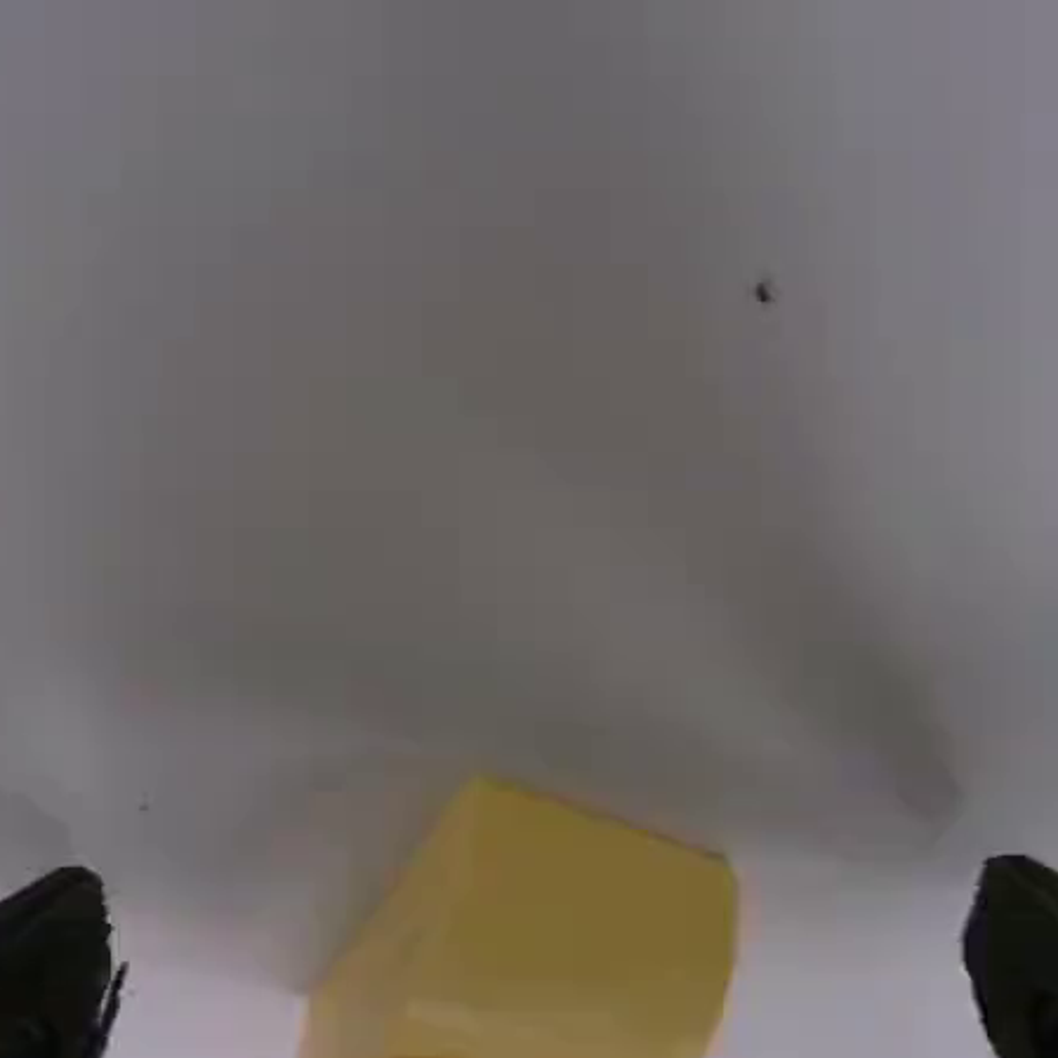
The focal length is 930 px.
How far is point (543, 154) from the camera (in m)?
0.061
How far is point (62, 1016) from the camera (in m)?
0.086
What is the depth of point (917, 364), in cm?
7.0
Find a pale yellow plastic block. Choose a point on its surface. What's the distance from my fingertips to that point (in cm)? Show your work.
Where the fingertips would meet: pixel (544, 915), depth ≈ 9.5 cm
Pale yellow plastic block: pixel (538, 979), depth ≈ 8.9 cm
Ahead = object depth - fingertip depth = 8.9 - 9.5 = -0.6 cm
Right of the fingertips ≈ -0.1 cm
Down from the fingertips ≈ 0.4 cm
Distance = √(ahead² + right² + down²) = √((-0.6)² + (-0.1)² + 0.4²) = 0.7 cm
